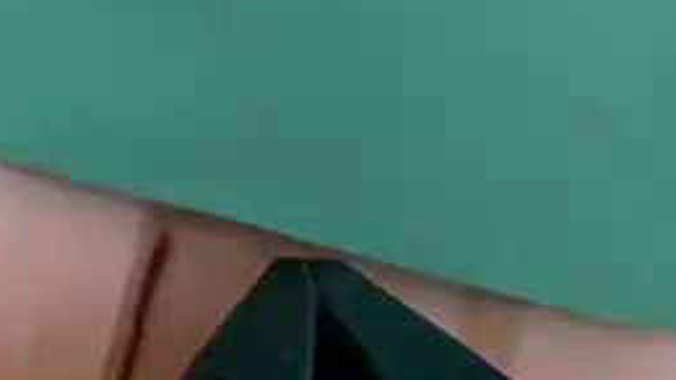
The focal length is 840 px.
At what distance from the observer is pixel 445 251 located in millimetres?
120

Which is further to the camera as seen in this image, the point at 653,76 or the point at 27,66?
the point at 653,76

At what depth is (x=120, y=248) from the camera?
0.349 ft

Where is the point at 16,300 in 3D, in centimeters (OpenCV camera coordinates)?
(-4.0, 1.4, 10.2)

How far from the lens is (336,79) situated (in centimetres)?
11.6

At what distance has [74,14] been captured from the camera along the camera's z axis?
10.4 cm

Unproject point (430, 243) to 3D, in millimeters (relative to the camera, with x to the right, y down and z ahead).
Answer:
(12, 7, 119)

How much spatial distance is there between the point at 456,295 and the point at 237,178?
0.117ft

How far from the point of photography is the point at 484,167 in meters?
0.123

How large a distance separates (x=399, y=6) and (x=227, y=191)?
3.6cm

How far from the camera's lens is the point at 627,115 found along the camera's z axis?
13.1 centimetres

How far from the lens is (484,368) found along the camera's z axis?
0.254 feet

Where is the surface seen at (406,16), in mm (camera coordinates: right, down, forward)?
(9, -24, 120)

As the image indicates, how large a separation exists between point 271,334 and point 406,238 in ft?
0.131

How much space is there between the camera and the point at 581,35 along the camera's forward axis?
0.129 m

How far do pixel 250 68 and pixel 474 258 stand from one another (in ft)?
0.134

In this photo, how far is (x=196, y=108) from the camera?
10.9 centimetres

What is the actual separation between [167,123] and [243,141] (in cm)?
1.0

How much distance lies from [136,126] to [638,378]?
0.267 feet
